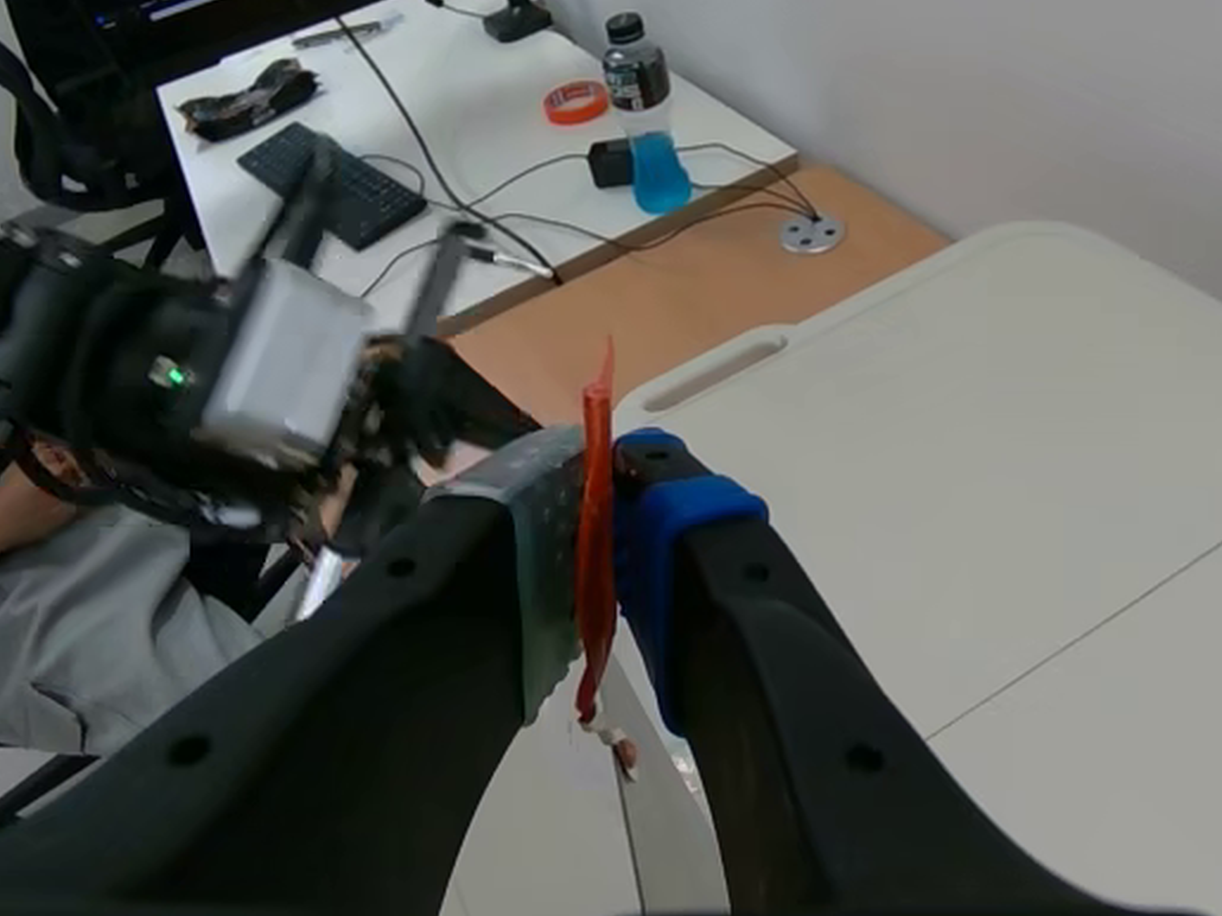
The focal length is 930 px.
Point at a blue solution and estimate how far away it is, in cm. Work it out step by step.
Location: (660, 186)
Edge pixels: (659, 133), (664, 211)
Size in the image = sqrt((664 - 659)^2 + (211 - 133)^2) = 78 px
Physical size: about 9.1 cm
Depth = focal length * physical size / size in the image = 930 * 9.1 / 78 = 108.5 cm
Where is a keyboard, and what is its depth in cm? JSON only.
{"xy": [376, 205], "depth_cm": 122.5}
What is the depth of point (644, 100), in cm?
102.7
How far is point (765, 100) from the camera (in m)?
1.209
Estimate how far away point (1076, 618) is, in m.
0.436
